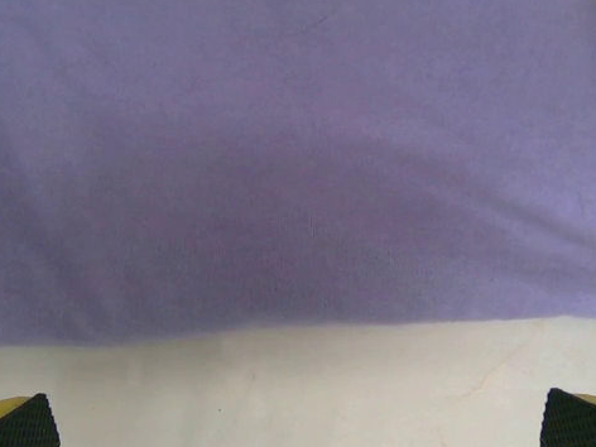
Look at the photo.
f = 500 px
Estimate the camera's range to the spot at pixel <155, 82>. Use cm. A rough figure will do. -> 18
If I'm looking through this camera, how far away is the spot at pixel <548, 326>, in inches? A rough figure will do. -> 8
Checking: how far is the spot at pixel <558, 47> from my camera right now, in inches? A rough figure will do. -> 9
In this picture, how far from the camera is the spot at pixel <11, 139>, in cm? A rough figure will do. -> 17
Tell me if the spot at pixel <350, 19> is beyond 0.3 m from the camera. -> nope
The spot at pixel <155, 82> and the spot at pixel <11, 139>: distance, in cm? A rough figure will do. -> 5
